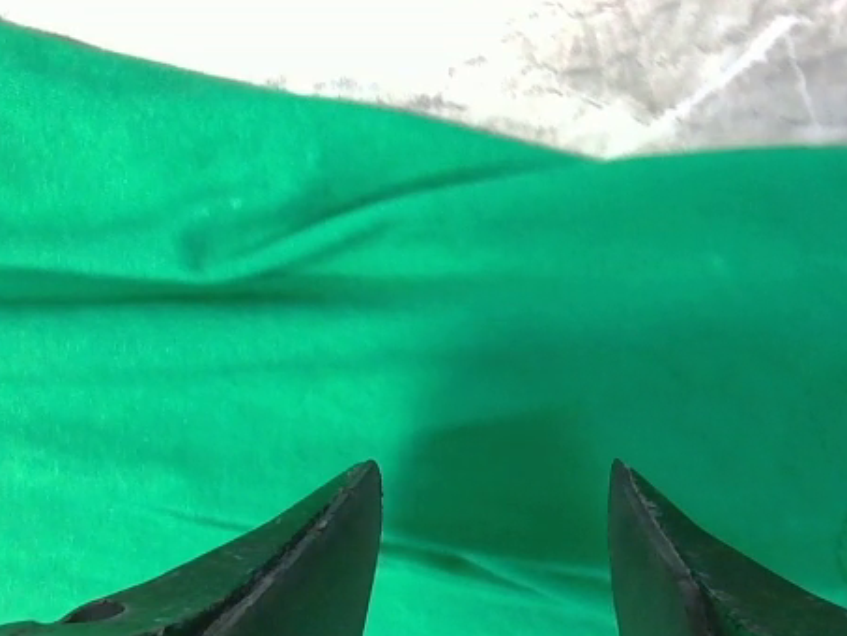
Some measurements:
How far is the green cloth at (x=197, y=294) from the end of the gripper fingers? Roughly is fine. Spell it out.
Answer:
three inches
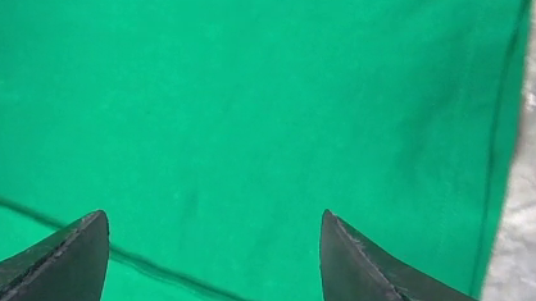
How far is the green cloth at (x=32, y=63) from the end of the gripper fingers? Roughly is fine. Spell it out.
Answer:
eleven inches
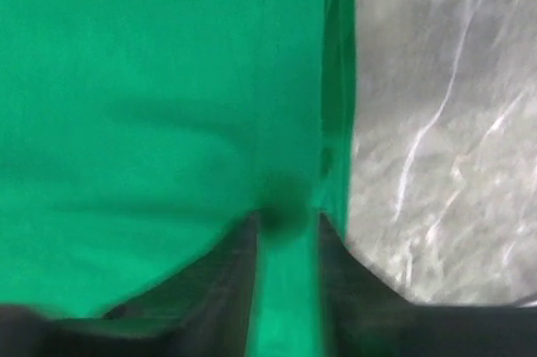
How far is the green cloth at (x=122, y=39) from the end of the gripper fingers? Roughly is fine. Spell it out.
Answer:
four inches
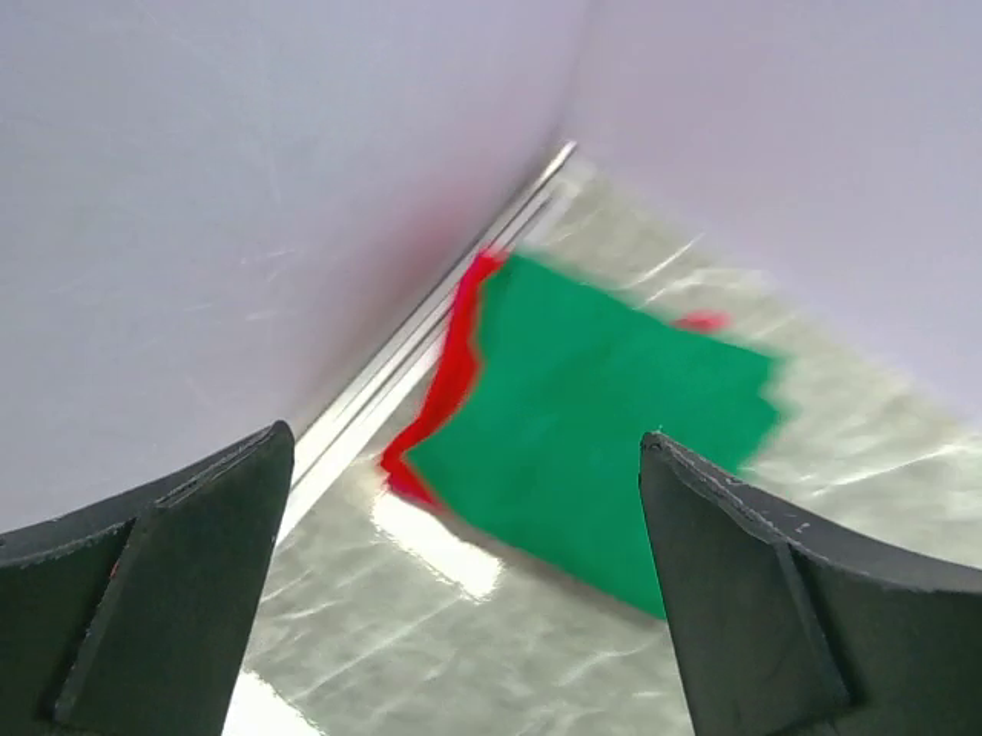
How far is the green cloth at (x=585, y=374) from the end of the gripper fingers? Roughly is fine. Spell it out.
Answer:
eleven inches
